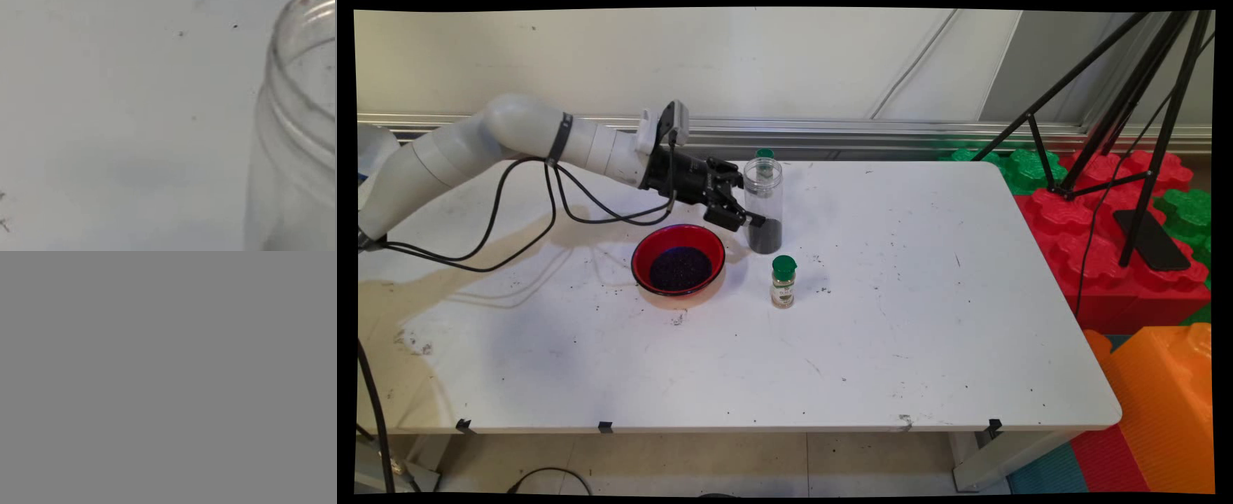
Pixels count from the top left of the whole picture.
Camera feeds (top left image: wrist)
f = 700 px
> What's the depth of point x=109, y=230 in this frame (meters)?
0.337m
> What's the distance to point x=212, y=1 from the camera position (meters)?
0.486m
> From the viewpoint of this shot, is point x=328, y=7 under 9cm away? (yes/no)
no
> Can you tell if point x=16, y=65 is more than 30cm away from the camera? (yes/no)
yes
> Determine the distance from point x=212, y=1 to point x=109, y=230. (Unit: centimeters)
21.0cm
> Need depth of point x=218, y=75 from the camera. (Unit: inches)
16.7in
